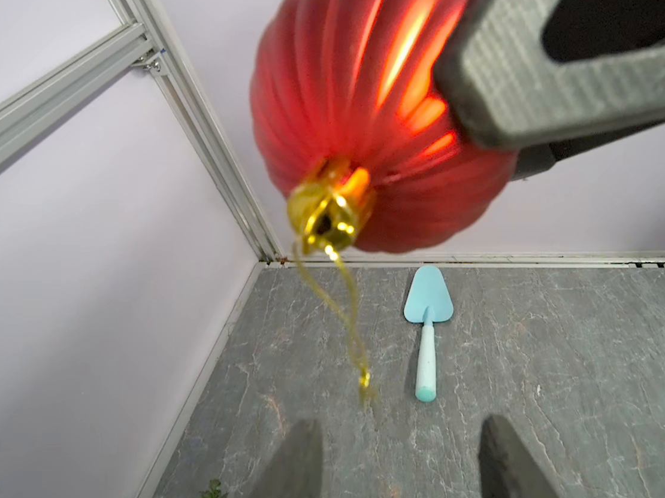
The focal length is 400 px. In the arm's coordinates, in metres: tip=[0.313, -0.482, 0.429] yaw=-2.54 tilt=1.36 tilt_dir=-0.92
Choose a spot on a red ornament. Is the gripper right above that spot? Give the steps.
Red ornament: pixel (377, 170)
Going straight down, the gripper lands at: (392, 440)
Error right in the image: about 0.012 m, ignoring height (the point only appears left of the landing spot because of the viewpoint)
Error up in the image: about 0.011 m
Image right, in the arm's axes = (cos(yaw), sin(yaw)) = (cos(-2.54), sin(-2.54)) = (-0.824, -0.566)
Image up, in the arm's axes = (-sin(yaw), cos(yaw)) = (0.566, -0.824)
Move = error right * image right + error up * image up = 0.012 * (-0.824, -0.566) + 0.011 * (0.566, -0.824) = (-0.004, -0.016) m
New position = tip + move = (0.313, -0.482) + (-0.004, -0.016) = (0.309, -0.498) m
Distance to move = sqrt((-0.004)^2 + (-0.016)^2) = 0.016 m
Lined up (within 0.02 m)? 0.016 < 0.02, so yes
